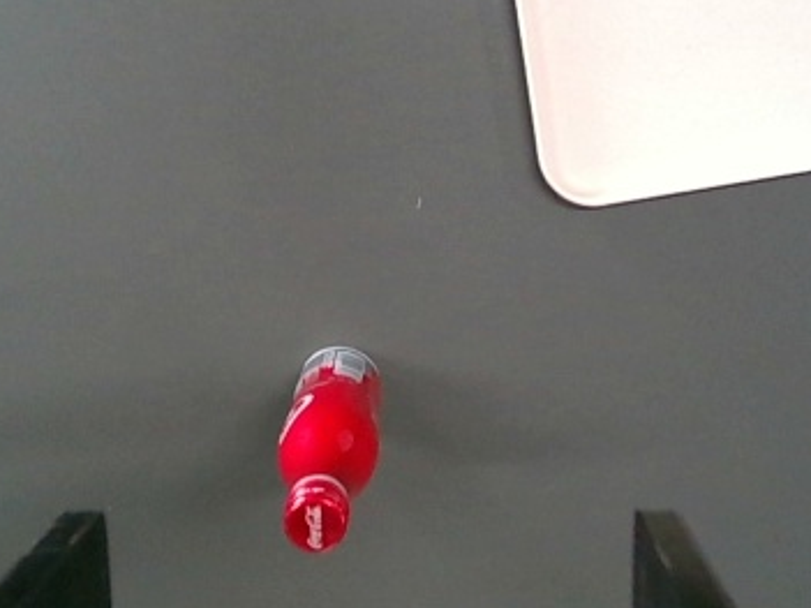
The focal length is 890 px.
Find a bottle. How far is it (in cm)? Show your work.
Position in the image: (326, 440)
Endpoints: (280, 447), (377, 451)
Size in the image = √((377 - 280)² + (451 - 447)²) = 97 px
Actual size ≈ 4.9 cm
Depth = focal length × actual size / size in the image = 890 × 4.9 / 97 = 45.0 cm
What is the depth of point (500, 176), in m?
0.55
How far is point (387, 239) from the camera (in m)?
0.56
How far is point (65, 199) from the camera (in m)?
0.55
